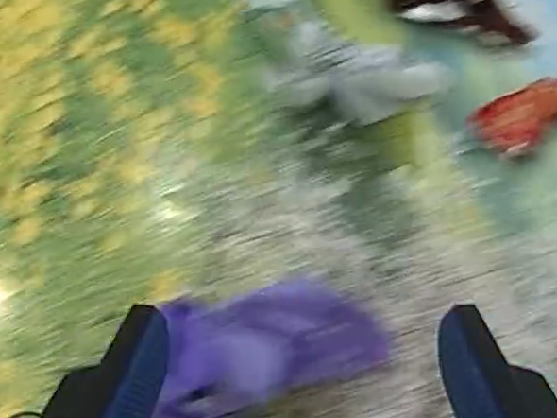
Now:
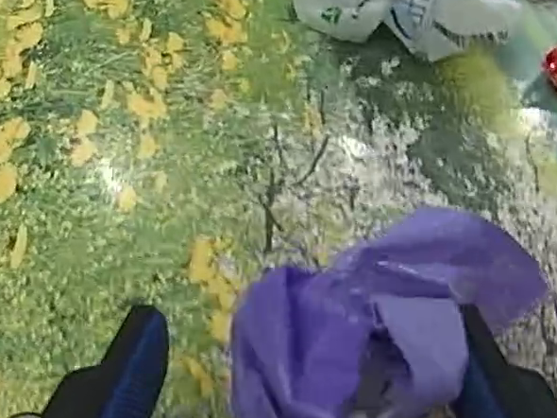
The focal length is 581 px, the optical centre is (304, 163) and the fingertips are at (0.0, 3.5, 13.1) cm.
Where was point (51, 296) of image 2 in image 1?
[57, 311]
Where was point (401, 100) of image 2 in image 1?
[344, 156]
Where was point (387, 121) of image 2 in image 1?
[329, 174]
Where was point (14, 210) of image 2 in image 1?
[36, 249]
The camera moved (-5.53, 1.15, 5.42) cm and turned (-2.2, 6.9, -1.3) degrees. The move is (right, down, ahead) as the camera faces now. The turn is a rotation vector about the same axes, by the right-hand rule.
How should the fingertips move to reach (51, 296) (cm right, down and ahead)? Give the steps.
Same point in image 1: (57, 311)
Lens distortion: too large to triangulate
Depth by eye ≈ 15.1 cm
Right of the camera ≈ -7.2 cm
Down from the camera ≈ 3.8 cm
Offset = (right, down, depth) - fingertips = (-7.2, 3.8, 15.1) - (0.0, 3.5, 13.1) = (-7.2, 0.3, 2.0) cm
If I closed now, would that point be between the fingertips? no
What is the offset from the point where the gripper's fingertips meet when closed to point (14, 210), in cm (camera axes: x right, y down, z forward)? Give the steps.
Same point in image 1: (36, 249)
Lens distortion: too large to triangulate
Depth by eye ≈ 16.5 cm
Right of the camera ≈ -9.1 cm
Down from the camera ≈ 1.5 cm
Offset = (right, down, depth) - fingertips = (-9.1, 1.5, 16.5) - (0.0, 3.5, 13.1) = (-9.1, -2.0, 3.4) cm
If I closed now, would that point be between the fingertips? no
